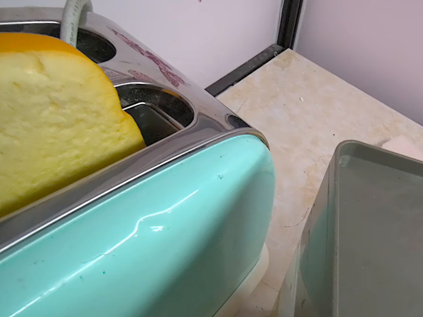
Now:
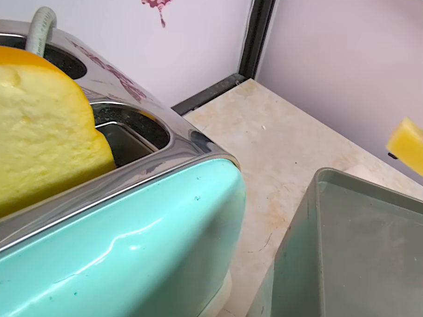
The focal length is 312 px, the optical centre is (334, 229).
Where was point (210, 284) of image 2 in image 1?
[245, 260]
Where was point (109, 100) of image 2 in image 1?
[135, 81]
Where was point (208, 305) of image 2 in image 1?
[246, 279]
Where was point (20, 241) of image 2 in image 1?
[53, 223]
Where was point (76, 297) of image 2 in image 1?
[107, 275]
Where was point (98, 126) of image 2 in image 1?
[127, 108]
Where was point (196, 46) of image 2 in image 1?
[233, 19]
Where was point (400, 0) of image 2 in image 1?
out of view
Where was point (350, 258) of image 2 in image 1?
[375, 237]
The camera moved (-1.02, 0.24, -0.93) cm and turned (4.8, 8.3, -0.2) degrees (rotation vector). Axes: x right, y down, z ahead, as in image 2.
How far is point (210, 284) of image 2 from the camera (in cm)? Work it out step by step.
Same point in image 1: (245, 260)
Lens distortion: small
With the camera's turn undone = (245, 260) rotated by (-4.8, -8.3, 0.2) degrees = (192, 289)
Disparity in x = 192 - 210 = -18 px
Pixels from centre = 192 - 334 = -142 px
Depth = (focal length * move right - pixels from centre * move ahead) / disparity = (312 * (-1.02) - (-142) * (-0.93)) / (-18) = (-318.24 - 132.06) / (-18) = -450.3 / (-18) = 25.0 cm
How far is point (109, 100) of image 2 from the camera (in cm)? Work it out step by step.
Same point in image 1: (135, 81)
Lens distortion: small, but non-square pixels can throw off triangulation
Estimated depth ≈ 16.9 cm
